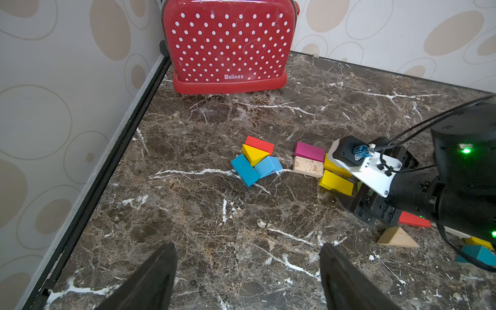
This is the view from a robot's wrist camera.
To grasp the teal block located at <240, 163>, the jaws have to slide left.
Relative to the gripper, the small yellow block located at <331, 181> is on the right.
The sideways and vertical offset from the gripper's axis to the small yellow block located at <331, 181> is 17.1 centimetres right and 11.2 centimetres down.
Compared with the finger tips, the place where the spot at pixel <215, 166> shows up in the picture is higher.
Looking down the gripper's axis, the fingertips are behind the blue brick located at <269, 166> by 23.2 centimetres.
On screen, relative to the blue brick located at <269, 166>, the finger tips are lower.
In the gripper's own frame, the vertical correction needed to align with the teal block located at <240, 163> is 8.3 centimetres down.
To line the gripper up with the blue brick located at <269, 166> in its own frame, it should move 4.7 centimetres right and 8.5 centimetres down.
